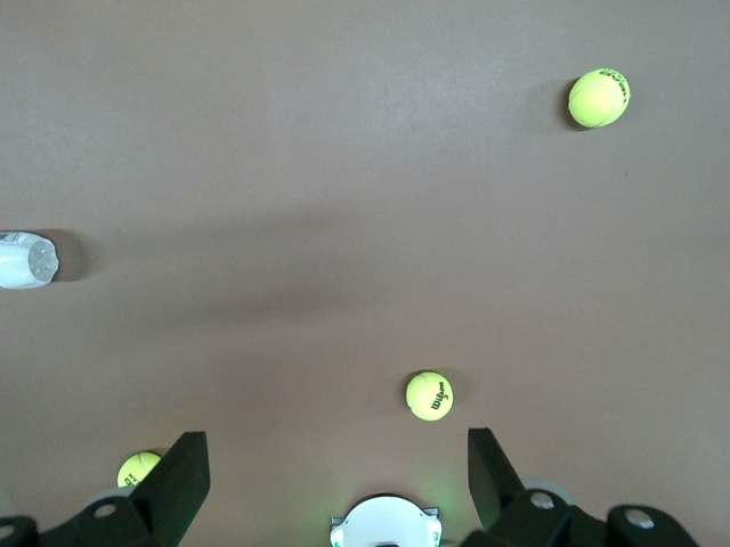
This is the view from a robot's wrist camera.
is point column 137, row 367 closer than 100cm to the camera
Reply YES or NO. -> YES
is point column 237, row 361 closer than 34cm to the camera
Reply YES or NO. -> NO
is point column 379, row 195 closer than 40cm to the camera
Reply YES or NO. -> NO
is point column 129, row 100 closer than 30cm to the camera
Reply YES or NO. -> NO
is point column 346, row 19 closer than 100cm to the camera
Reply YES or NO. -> YES
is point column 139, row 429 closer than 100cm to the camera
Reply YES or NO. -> YES
